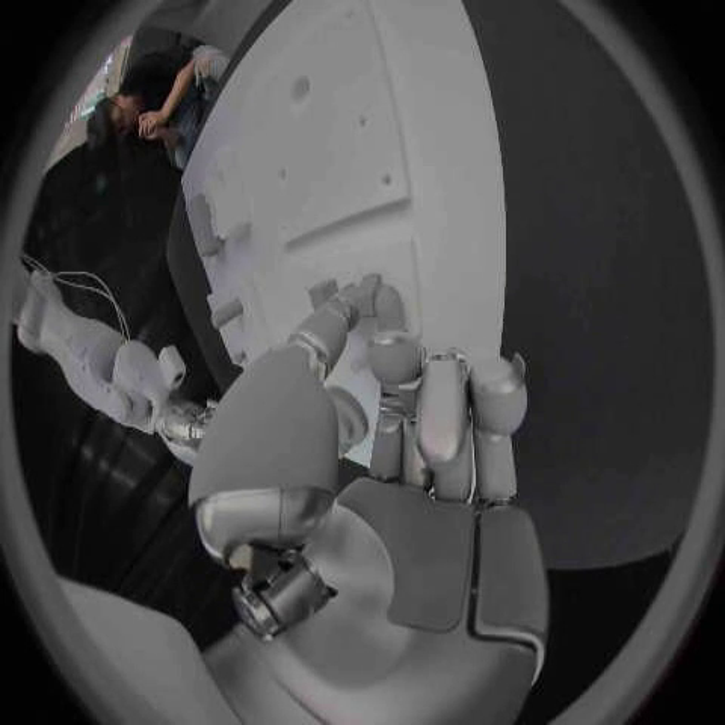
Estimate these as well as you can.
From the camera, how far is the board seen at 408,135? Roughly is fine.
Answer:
0.09 meters
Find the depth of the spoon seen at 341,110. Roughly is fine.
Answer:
No spoon in this image
